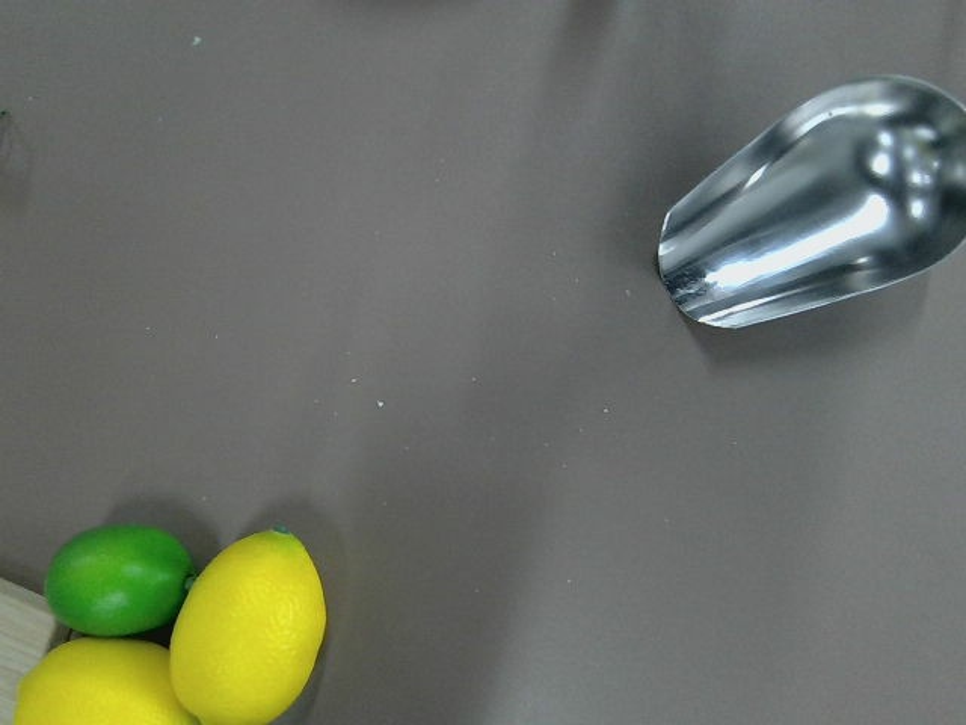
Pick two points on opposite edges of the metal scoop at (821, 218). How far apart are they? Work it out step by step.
True size ~ 9.4 cm
Edge pixels: (787, 115), (848, 297)
Size in pixels = sqrt((848 - 787)**2 + (297 - 115)**2) = 192 px
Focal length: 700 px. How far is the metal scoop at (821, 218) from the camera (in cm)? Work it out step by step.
Depth = focal length * true size / size in pixels = 700 * 9.4 / 192 = 34.3 cm
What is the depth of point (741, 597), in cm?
33.8
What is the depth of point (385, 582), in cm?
35.8
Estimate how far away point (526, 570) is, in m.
0.35
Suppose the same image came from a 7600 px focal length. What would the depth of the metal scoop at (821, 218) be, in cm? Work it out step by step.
Depth = focal length * true size / size in pixels = 7600 * 9.4 / 192 = 372.1 cm
